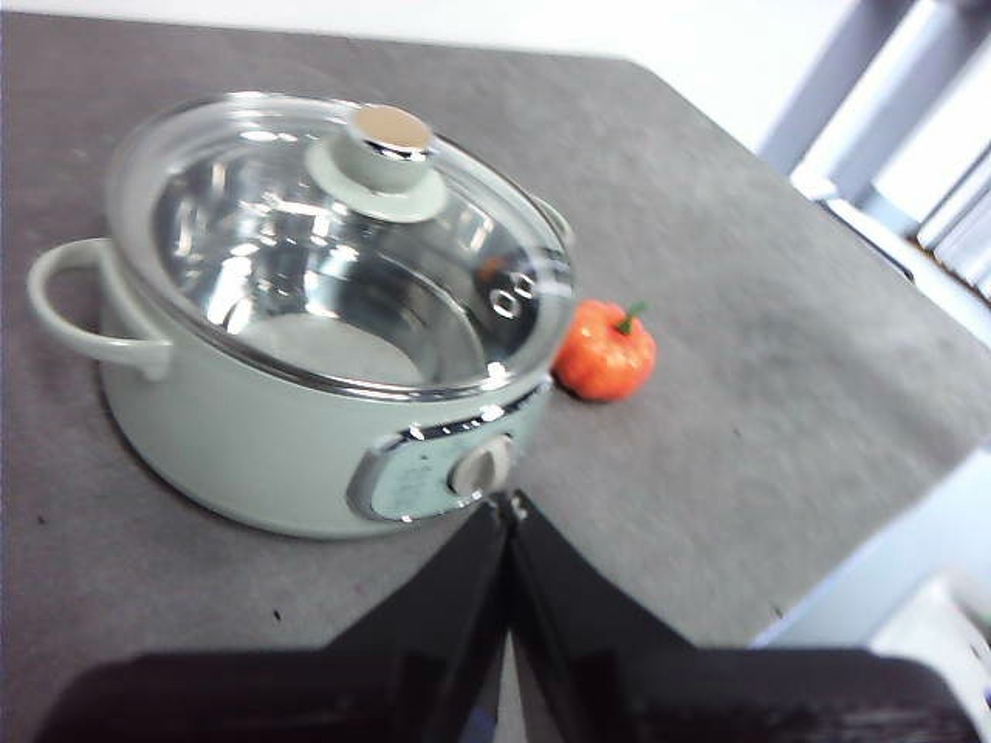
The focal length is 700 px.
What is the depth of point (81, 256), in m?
0.320
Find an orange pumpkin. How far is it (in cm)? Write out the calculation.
Pixel: (607, 356)
Edges: (602, 400), (608, 303)
Size in pixels = √((608 − 602)² + (400 − 303)²) = 97 px
Real size ≈ 7.8 cm
Distance = focal length × real size / size in pixels = 700 × 7.8 / 97 = 56.3 cm
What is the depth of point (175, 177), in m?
0.358
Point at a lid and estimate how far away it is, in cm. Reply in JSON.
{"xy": [356, 243], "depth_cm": 46.9}
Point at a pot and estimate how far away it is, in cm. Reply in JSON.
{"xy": [338, 302], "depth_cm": 49.6}
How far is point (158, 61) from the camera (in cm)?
66.1
